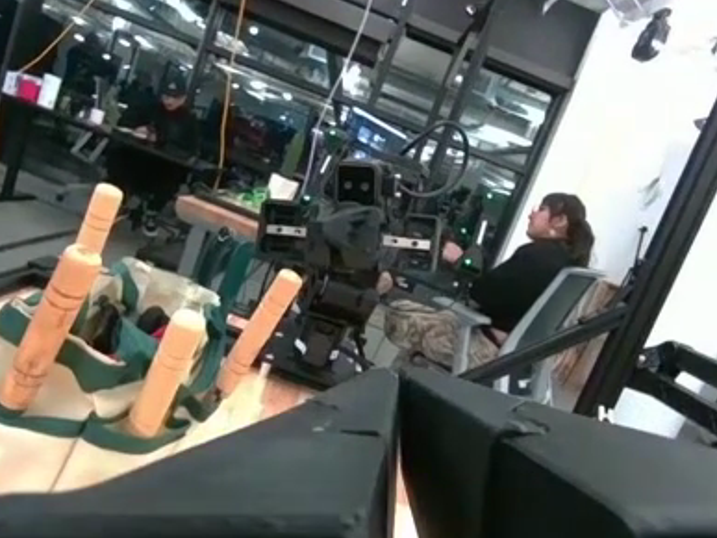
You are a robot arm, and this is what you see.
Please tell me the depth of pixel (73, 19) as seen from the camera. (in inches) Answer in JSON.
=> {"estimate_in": 172.1}
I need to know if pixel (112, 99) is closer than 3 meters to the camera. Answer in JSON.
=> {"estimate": false}
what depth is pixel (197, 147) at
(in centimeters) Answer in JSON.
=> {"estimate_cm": 455.8}
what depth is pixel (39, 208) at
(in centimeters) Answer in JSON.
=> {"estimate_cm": 443.5}
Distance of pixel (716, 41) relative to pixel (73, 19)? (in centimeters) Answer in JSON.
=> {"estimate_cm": 464.5}
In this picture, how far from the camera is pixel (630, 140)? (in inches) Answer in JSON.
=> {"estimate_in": 180.9}
